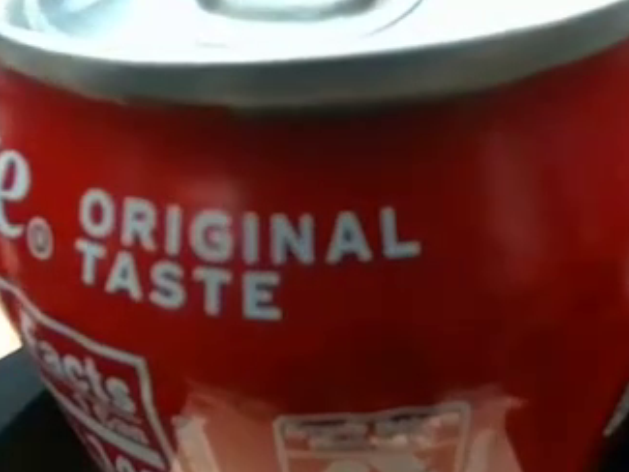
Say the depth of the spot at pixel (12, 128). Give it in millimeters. 53mm.
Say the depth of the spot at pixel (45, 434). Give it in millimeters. 72mm.
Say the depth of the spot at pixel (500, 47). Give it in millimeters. 44mm.
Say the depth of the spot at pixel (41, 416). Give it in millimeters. 71mm.
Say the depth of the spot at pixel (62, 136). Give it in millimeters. 50mm.
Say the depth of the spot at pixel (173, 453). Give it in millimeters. 62mm.
